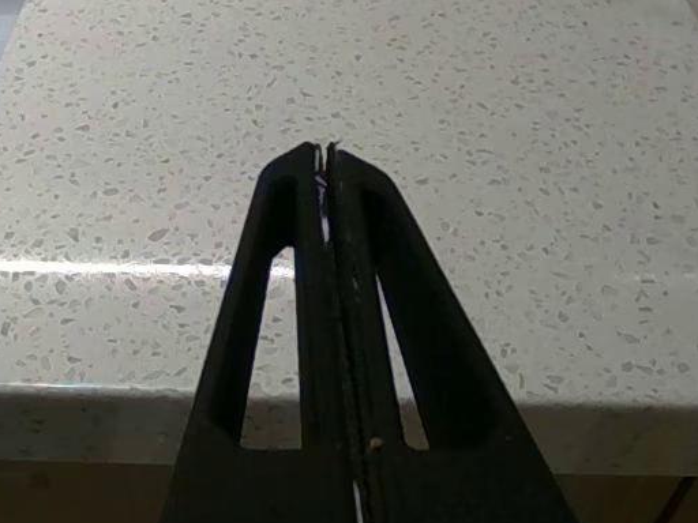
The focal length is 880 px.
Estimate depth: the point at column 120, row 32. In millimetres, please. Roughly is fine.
The distance from the camera to the point at column 120, row 32 is 319 mm.

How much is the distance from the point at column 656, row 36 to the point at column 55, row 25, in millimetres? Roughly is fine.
Measured in 3D, the distance from the point at column 656, row 36 to the point at column 55, row 25 is 225 mm.

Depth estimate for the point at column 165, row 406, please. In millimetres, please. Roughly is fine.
The point at column 165, row 406 appears at a camera distance of 215 mm.

